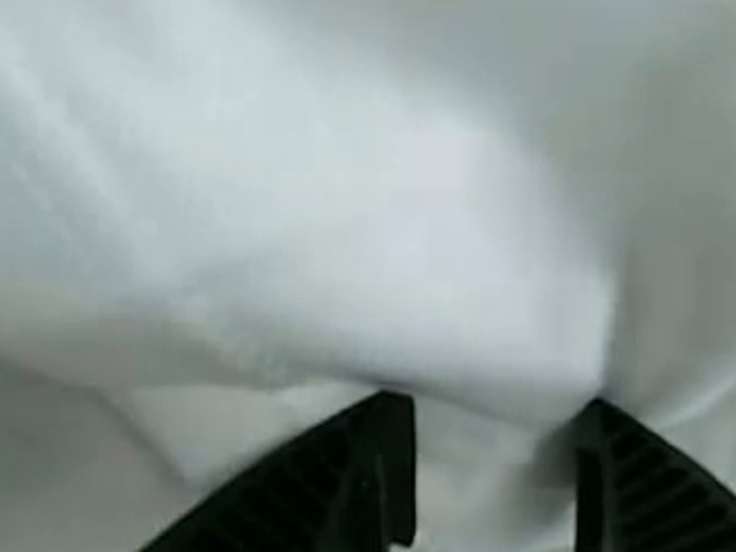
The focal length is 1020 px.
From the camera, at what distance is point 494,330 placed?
156 mm

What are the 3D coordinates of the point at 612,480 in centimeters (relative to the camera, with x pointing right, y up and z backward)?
(3.3, -2.7, -13.5)

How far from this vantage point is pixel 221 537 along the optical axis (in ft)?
0.41

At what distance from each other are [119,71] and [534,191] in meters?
0.06

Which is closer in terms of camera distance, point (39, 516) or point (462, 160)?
point (39, 516)

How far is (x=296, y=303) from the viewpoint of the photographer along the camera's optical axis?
0.15 m

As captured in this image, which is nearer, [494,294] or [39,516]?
[39,516]

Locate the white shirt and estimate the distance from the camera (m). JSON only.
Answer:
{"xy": [484, 78], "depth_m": 0.147}

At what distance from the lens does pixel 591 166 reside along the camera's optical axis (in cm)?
15.3

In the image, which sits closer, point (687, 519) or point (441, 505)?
point (687, 519)

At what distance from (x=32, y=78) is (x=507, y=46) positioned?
0.210 ft

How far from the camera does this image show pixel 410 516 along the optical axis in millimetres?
157

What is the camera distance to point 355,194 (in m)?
0.15

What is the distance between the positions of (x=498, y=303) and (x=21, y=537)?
73 millimetres

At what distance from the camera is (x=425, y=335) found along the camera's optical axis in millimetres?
154

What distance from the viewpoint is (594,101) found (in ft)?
0.49

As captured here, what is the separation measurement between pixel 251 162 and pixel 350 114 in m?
0.02

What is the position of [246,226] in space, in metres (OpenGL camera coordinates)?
(-0.017, 0.007, -0.149)
